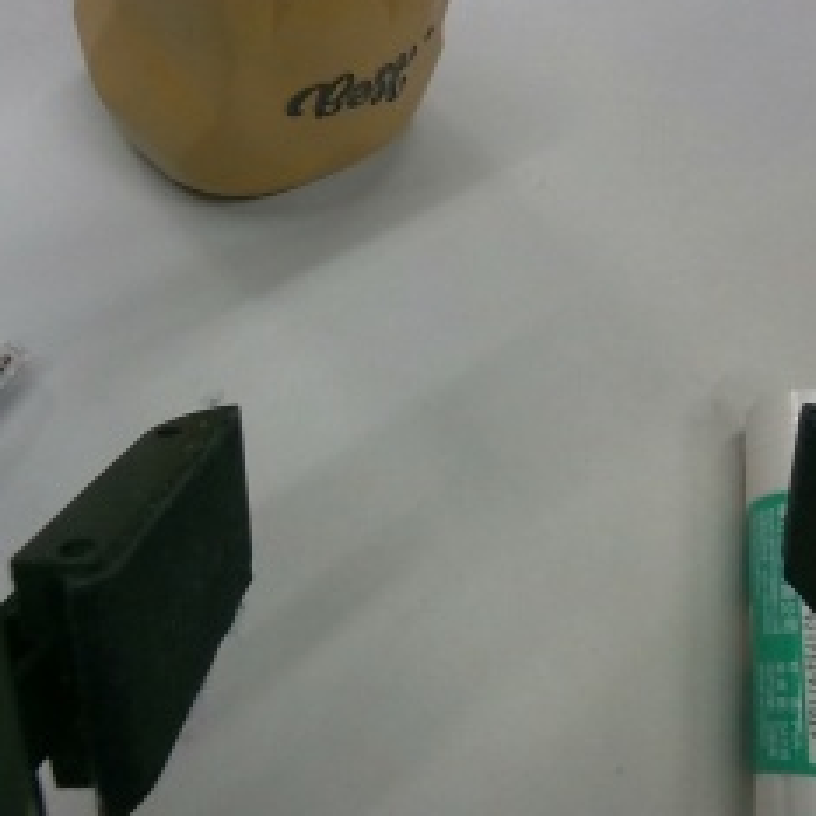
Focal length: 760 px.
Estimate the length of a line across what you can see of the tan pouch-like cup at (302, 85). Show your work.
Real span ≈ 7.4 cm
Endpoints: (96, 85), (425, 85)
Span in pixels = 425 − 96 = 329 px
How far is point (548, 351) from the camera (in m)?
0.190
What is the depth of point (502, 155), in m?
0.216
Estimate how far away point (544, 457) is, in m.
0.177
